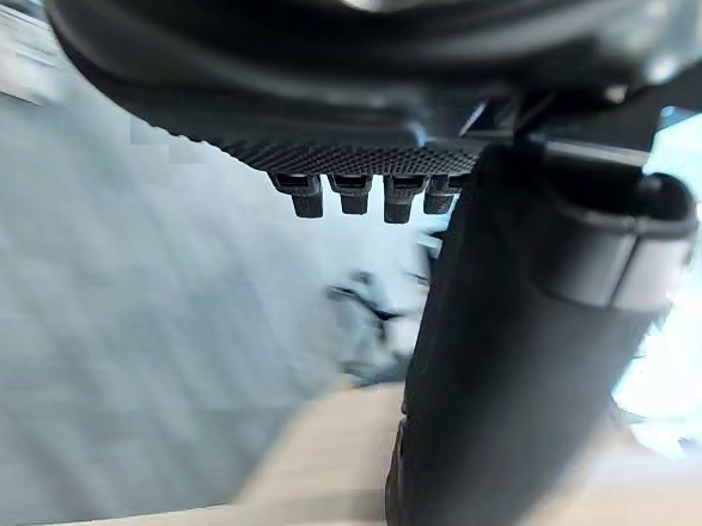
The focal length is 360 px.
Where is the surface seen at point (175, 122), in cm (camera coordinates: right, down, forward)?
(-2.4, -1.9, 5.2)

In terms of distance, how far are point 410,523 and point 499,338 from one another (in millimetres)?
48

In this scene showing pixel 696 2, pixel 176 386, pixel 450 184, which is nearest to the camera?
pixel 696 2

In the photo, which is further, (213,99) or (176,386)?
(176,386)

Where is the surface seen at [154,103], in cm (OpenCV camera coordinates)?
(-2.5, -2.0, 4.8)

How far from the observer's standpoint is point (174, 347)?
2.857 feet

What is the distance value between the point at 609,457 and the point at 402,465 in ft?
0.61

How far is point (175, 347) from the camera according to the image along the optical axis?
874 millimetres

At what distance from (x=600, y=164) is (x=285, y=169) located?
67 millimetres

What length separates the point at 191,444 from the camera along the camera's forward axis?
0.83 m

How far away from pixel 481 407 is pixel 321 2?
5.4 cm

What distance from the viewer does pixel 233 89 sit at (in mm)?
44

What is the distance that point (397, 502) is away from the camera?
73 mm

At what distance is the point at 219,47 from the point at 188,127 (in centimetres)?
1.5

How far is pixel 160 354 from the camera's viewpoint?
0.84 m

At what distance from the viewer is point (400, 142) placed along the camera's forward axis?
1.98 inches

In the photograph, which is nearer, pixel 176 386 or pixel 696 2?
pixel 696 2

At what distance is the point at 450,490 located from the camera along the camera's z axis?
59 millimetres

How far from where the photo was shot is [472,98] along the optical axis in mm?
43

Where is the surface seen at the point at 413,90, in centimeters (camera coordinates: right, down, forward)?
(0.7, -2.0, 4.2)

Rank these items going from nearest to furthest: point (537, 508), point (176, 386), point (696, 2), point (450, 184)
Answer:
1. point (696, 2)
2. point (537, 508)
3. point (450, 184)
4. point (176, 386)

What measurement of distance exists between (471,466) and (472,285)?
31 millimetres
